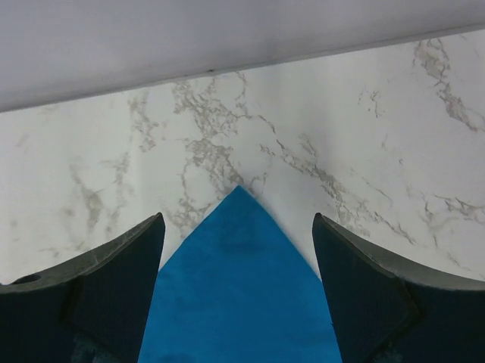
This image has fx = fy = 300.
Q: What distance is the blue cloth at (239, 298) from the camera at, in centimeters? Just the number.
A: 20.3
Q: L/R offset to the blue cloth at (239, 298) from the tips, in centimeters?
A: 0.1 right
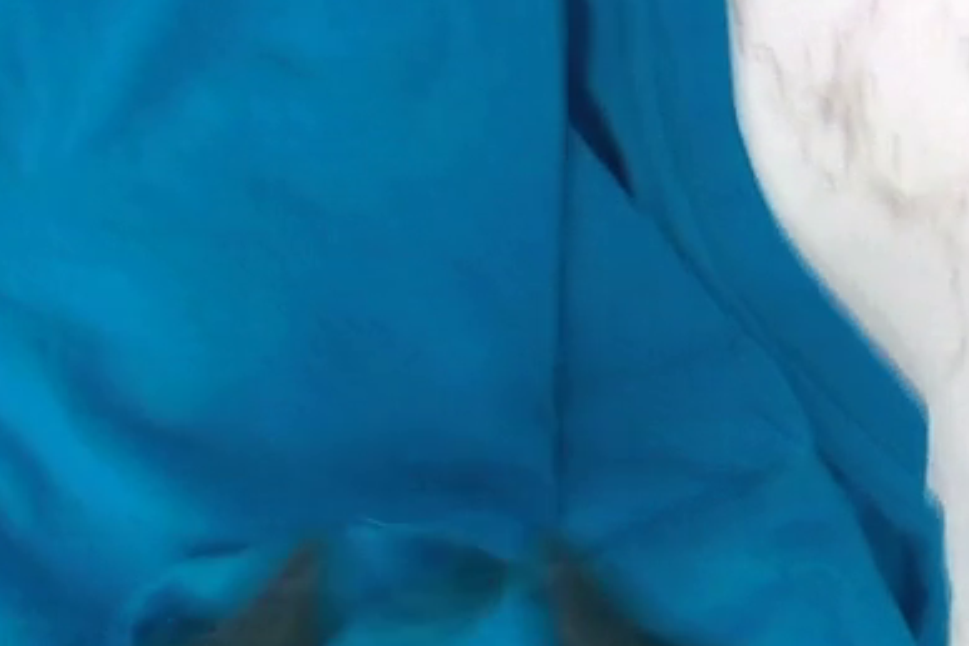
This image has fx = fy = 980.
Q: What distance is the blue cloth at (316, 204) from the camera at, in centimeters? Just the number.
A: 21.9
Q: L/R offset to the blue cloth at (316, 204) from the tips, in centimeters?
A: 2.6 left
